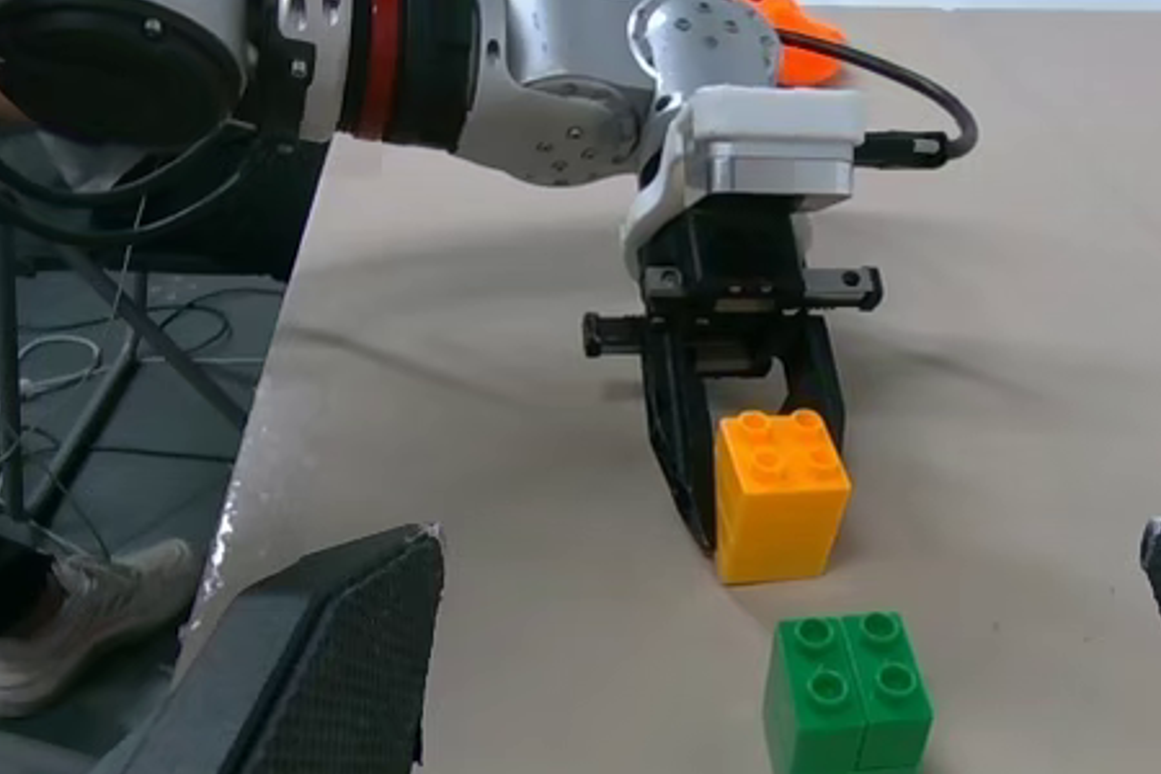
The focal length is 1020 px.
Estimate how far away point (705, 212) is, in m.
0.304
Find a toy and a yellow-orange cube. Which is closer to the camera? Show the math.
Toy: pixel (847, 697), depth: about 22.2 cm
Yellow-orange cube: pixel (783, 483), depth: about 27.4 cm
Comparison: 22.2 < 27.4
Closer to the camera: toy
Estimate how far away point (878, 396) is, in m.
0.367
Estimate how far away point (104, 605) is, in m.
1.124
